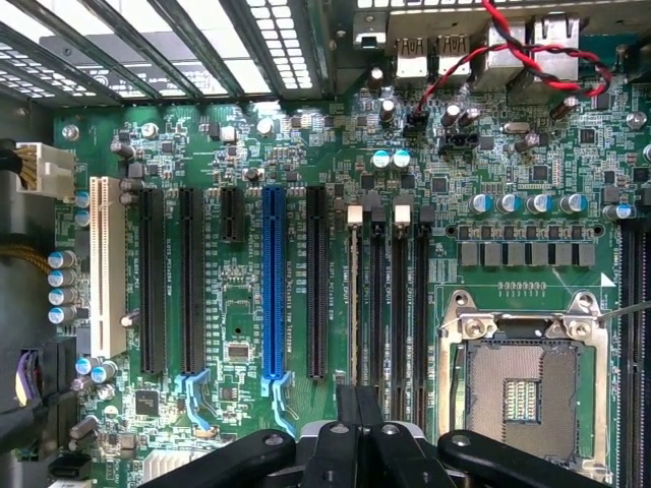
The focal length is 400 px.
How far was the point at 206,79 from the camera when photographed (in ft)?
0.575

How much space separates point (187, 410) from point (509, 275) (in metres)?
0.163

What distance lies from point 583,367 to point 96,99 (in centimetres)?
26.4

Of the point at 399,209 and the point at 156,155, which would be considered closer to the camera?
the point at 399,209

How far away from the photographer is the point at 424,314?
0.188 meters

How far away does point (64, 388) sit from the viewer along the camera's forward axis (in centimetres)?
19.4

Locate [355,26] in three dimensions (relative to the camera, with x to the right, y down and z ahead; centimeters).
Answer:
(1.3, -9.1, 16.3)

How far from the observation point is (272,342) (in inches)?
7.47

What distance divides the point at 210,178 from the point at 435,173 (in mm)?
109

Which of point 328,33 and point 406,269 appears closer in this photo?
point 328,33

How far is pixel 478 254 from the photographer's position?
186mm

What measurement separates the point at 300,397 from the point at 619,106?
0.663 feet

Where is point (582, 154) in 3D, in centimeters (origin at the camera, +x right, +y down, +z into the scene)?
(11.9, -4.4, 18.3)

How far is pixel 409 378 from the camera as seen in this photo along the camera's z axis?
0.624 ft

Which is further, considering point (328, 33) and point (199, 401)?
point (199, 401)

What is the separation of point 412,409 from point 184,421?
0.372 ft

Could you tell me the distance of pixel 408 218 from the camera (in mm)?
171

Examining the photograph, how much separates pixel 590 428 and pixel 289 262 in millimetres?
161

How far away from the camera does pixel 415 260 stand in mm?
188

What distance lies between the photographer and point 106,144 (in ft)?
0.660

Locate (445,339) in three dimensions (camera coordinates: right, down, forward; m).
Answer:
(0.057, 0.043, 0.188)
